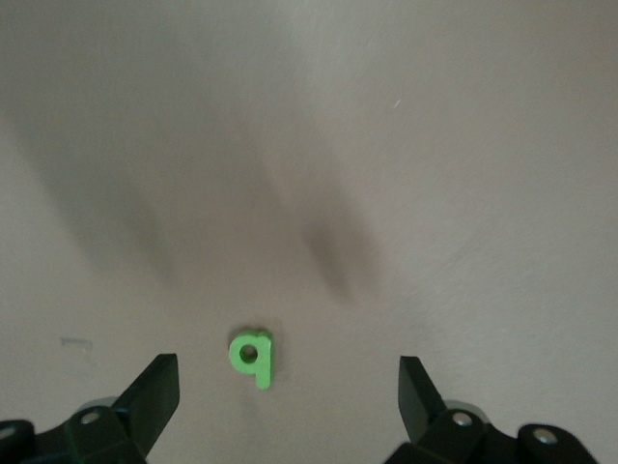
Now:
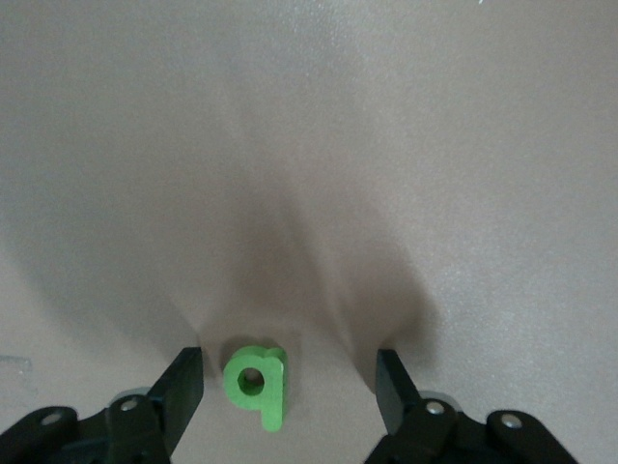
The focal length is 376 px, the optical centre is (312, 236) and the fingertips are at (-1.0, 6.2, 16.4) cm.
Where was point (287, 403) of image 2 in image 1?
[274, 368]
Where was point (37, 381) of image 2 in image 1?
[95, 357]
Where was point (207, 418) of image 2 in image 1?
[217, 381]
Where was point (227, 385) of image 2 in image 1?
[232, 357]
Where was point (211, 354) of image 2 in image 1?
[221, 336]
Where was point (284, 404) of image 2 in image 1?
[271, 369]
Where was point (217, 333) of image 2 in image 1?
[225, 321]
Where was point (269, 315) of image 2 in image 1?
[261, 308]
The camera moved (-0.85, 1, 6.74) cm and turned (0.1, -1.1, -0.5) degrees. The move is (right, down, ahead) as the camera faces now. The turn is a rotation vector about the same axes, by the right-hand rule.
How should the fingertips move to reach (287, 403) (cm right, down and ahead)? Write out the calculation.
Match in image 1: (274, 368)
Lens distortion: small
Without the rotation = (274, 368) rotated by (-0.1, 1.1, 0.5) degrees = (280, 368)
Shift in y = 368 − 403 = -35 px
Pixels from centre = 368 − 236 = 132 px
Depth = (focal length × move down − pixels from centre × move ahead) ÷ shift = (376 × 1 − 132 × 6.74) ÷ (-35) = (376 − 889.68) ÷ (-35) = -513.68 ÷ (-35) = 14.7 cm
Right of the camera = (x − centre x) × depth ÷ focal length = (287 − 312) × 14.7 ÷ 376 = -1.0 cm
Down from the camera = (y − centre y) × depth ÷ focal length = (403 − 236) × 14.7 ÷ 376 = 6.5 cm
Offset = (right, down, depth) − fingertips = (-1.0, 6.5, 14.7) − (-1.0, 6.2, 16.4) = (0.0, 0.3, -1.7) cm
Between the fingers? yes
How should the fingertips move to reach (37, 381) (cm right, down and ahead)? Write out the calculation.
Match in image 1: (95, 357)
Lens distortion: small
Without the rotation = (95, 357) rotated by (-0.1, 1.1, 0.5) degrees = (103, 355)
Shift in x = 103 − 37 = 66 px
Pixels from centre = 103 − 312 = -209 px
Depth = (focal length × move right − pixels from centre × move ahead) ÷ shift = (376 × (-0.85) − (-209) × 6.74) ÷ 66 = (-319.6 − (-1408.66)) ÷ 66 = 1089.06 ÷ 66 = 16.5 cm
Right of the camera ≈ -12.2 cm
Down from the camera ≈ 6.5 cm
Offset = (right, down, depth) − fingertips = (-12.2, 6.5, 16.5) − (-1.0, 6.2, 16.4) = (-11.2, 0.3, 0.1) cm
Between the fingers? no
